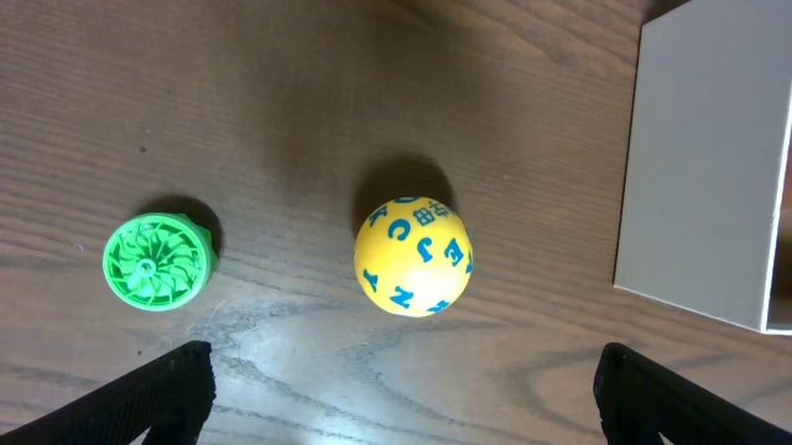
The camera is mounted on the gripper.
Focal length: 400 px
> Would pulling the green ribbed round toy toward the yellow ball mean dragging it to the right in the image?
yes
> Where would you grab the green ribbed round toy, its left or right side, to pull it out toward the nearest side edge of the image?
left
